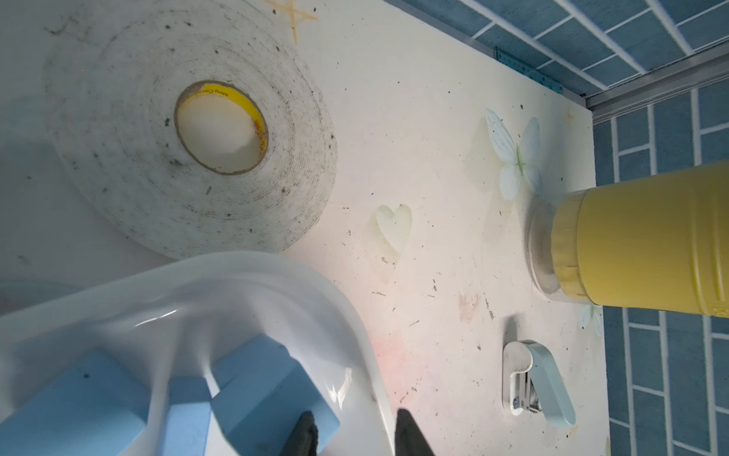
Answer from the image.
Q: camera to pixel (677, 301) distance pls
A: Approximately 8.7in.
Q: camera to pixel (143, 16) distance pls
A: Approximately 5.0in.
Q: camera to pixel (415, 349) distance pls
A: Approximately 7.9in.
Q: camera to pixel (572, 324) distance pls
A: Approximately 14.2in.
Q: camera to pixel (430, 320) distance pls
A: Approximately 8.4in.
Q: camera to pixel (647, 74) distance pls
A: Approximately 16.6in.
